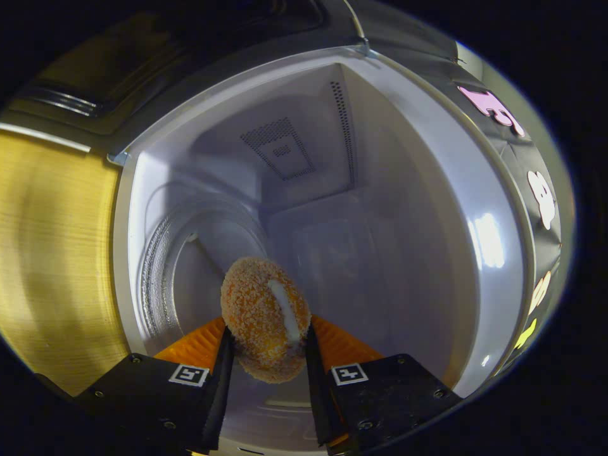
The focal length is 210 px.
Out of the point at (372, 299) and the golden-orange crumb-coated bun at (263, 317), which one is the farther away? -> The point at (372, 299) sits farther back.
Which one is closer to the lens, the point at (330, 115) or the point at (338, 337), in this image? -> The point at (338, 337) is nearer.
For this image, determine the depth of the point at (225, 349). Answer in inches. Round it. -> About 3 inches.
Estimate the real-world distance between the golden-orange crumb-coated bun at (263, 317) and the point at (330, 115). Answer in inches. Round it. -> Somewhere around 8 inches.
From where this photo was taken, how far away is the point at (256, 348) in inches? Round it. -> About 4 inches.
